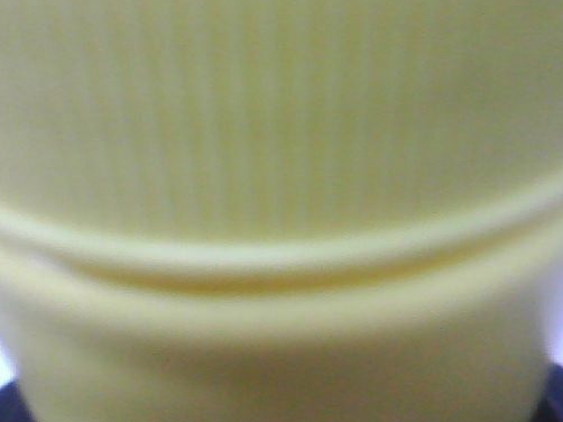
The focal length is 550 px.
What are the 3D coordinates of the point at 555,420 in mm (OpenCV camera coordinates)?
(33, 25, 68)

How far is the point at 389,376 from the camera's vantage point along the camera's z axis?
0.333ft

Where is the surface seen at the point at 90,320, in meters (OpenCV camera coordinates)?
(-0.022, 0.012, 0.064)

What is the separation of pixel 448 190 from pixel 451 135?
0.034 feet

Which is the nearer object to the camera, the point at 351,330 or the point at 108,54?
the point at 108,54

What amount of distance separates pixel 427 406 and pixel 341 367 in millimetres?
28

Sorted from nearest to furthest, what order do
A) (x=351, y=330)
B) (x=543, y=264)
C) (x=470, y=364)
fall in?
(x=470, y=364), (x=351, y=330), (x=543, y=264)

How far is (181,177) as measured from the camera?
0.209 feet

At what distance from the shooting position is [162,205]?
0.217 feet

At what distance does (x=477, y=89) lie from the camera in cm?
6.2

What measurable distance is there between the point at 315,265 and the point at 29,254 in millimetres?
37

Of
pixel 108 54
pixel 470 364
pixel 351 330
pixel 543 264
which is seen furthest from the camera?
pixel 543 264

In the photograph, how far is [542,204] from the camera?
0.498 feet

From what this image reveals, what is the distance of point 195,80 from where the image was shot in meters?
0.057

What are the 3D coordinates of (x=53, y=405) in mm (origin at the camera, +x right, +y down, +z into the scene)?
(-29, 24, 71)

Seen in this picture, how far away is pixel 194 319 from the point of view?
6.3cm

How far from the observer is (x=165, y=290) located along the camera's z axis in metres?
0.067

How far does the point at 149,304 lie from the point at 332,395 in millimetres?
35

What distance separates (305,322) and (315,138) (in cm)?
2.0

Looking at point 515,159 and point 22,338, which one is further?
point 515,159

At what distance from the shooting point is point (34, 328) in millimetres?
67

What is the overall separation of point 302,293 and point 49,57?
3.7cm

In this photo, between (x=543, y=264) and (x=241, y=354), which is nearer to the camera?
(x=241, y=354)
